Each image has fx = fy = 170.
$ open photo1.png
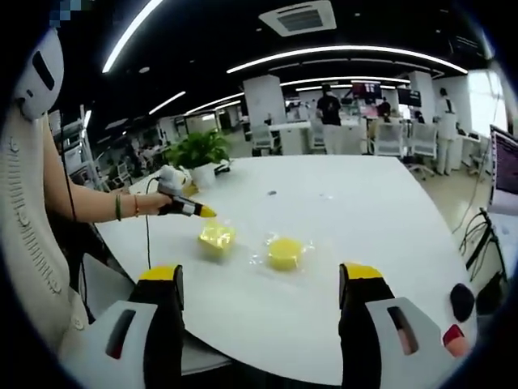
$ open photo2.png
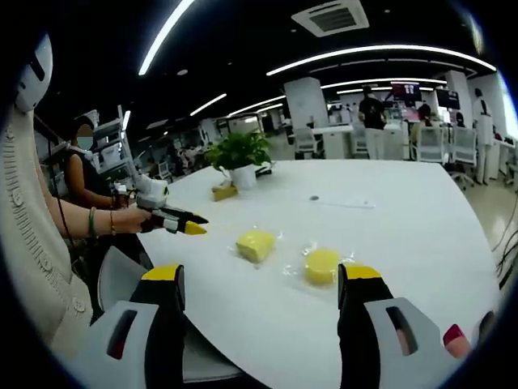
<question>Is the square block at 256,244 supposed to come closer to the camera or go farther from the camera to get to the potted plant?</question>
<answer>farther</answer>
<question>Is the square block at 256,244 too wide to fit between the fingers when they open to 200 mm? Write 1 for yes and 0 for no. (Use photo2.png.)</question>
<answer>0</answer>
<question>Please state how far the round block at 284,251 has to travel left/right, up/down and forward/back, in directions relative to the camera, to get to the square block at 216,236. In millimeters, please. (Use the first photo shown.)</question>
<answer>left 177 mm, up 10 mm and forward 90 mm</answer>
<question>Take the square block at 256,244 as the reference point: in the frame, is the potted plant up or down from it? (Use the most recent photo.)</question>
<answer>up</answer>
